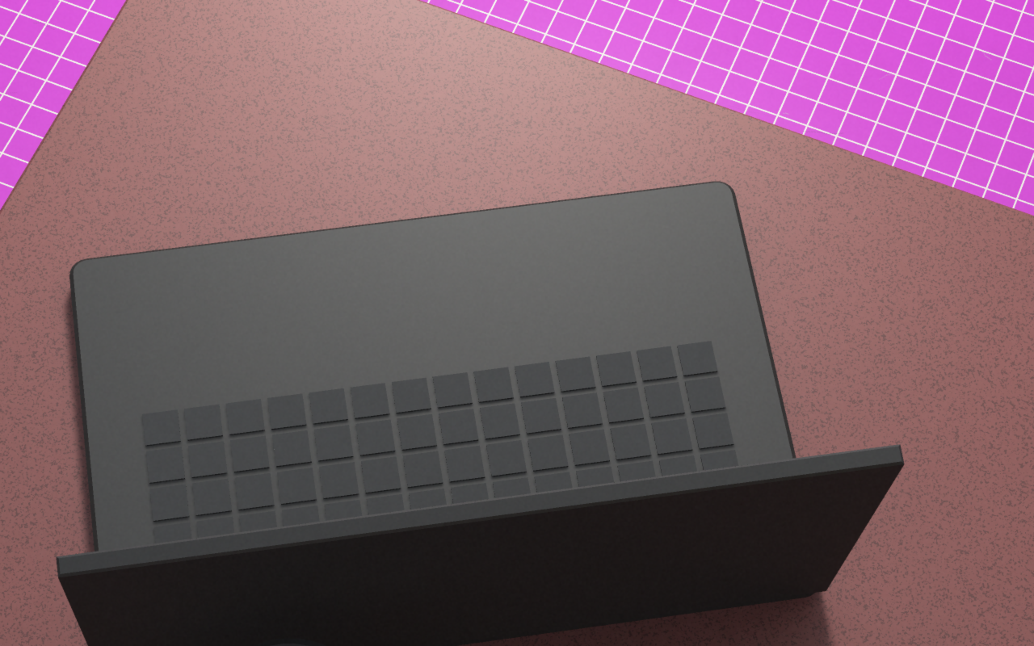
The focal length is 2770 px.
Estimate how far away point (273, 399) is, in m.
1.263
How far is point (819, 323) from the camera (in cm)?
130.3
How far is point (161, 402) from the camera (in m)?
1.262
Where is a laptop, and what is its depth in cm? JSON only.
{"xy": [447, 416], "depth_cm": 126.0}
